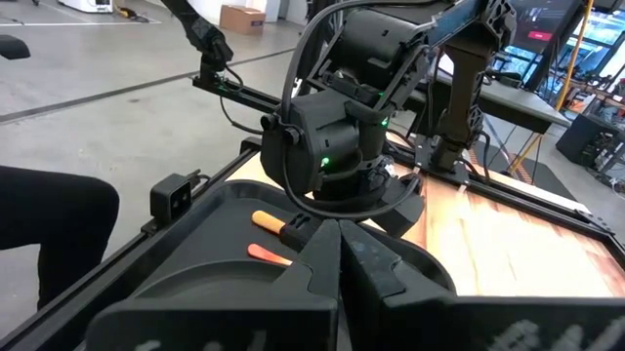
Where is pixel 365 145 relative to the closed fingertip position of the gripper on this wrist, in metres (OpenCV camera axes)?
(0.041, -0.048, 0.181)

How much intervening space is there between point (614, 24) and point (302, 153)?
5789 millimetres

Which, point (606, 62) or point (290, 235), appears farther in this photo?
point (606, 62)

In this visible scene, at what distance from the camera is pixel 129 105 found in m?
2.37

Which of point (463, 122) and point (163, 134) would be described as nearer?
point (463, 122)

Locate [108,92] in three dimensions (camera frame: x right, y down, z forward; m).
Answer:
(-1.579, -0.679, 2.480)

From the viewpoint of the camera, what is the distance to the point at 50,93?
2239 mm

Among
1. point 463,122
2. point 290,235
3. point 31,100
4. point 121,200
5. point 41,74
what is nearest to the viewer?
point 290,235

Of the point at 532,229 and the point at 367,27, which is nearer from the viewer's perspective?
the point at 367,27

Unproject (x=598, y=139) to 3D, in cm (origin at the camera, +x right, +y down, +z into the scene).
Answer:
(355.5, -47.2, 386.4)

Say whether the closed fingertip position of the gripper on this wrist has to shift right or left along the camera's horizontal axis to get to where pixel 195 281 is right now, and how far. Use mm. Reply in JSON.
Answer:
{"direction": "left", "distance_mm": 127}

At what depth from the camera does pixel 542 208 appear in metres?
0.70

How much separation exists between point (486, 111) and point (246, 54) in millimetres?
3903

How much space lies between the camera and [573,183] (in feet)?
11.24

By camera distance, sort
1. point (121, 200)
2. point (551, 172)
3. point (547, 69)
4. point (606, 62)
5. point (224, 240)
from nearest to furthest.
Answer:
point (224, 240) < point (547, 69) < point (121, 200) < point (551, 172) < point (606, 62)

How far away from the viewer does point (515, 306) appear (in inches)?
1.41

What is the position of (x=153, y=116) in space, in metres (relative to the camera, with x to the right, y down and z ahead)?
(-1.146, -0.456, 2.329)

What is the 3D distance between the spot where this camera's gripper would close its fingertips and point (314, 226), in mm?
200

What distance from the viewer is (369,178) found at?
31.0 centimetres

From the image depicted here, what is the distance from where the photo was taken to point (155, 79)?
2917 millimetres

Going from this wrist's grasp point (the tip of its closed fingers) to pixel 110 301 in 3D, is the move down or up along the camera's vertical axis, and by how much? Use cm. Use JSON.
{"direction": "down", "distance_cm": 9.6}

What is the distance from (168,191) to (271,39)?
5.66 meters

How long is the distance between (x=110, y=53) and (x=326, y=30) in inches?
133.26

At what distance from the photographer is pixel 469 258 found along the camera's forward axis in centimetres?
50.1

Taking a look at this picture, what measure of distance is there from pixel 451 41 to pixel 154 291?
494mm

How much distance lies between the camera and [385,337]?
0.202 feet

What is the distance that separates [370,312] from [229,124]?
8.494 ft
